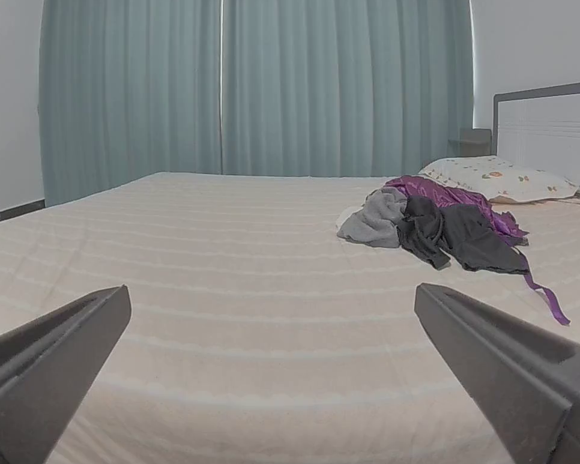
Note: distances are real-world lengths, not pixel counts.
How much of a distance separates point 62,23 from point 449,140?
3.062 m

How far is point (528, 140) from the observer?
4.068 ft

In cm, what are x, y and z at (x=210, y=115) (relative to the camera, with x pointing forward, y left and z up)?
(190.2, 52.7, 74.8)

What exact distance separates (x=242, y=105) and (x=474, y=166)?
55.01 inches

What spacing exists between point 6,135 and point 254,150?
6.287ft

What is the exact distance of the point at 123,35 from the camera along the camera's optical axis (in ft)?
5.684

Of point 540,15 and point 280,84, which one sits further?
point 280,84

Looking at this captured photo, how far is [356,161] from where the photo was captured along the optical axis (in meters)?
1.949

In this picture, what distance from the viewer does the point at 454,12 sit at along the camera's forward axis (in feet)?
5.143

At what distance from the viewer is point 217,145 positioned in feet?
6.453

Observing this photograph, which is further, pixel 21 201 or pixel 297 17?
pixel 21 201

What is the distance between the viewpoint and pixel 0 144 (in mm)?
1701

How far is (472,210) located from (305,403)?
63.8cm

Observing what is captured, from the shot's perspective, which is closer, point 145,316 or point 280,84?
point 145,316

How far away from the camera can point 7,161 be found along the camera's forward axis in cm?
179.4

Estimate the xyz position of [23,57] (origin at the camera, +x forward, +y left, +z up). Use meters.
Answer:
(1.649, 2.092, 1.206)

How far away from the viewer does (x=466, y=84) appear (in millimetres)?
1740

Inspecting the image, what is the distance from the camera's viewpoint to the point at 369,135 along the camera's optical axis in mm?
1886

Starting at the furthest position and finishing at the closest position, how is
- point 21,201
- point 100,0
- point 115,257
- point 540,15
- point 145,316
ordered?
point 21,201, point 100,0, point 540,15, point 115,257, point 145,316

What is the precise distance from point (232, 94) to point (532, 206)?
1.737 metres

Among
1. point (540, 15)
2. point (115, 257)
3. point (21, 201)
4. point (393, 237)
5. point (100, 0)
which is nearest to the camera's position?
point (115, 257)

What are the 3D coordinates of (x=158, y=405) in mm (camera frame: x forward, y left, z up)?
(343, 147, -212)

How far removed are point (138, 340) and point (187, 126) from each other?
71.10 inches
